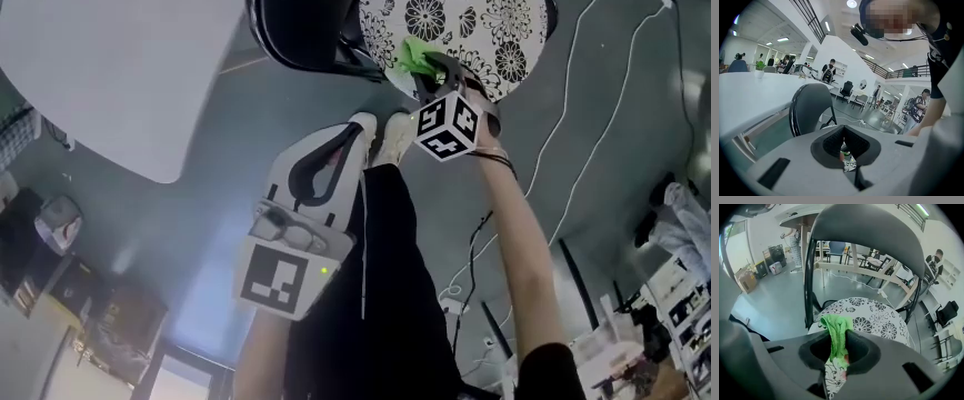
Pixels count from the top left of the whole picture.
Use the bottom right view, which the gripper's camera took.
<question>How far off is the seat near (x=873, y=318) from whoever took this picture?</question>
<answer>8.5in</answer>
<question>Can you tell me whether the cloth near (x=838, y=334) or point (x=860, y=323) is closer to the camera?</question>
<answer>the cloth near (x=838, y=334)</answer>
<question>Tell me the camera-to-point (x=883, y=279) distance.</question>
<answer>40.2in</answer>
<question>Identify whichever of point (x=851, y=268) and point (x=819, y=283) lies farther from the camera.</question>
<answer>point (x=819, y=283)</answer>
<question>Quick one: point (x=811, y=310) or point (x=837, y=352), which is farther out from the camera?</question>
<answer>point (x=811, y=310)</answer>
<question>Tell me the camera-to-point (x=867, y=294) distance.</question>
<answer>37.9in</answer>
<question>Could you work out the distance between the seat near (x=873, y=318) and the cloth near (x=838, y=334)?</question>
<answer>6.9in</answer>
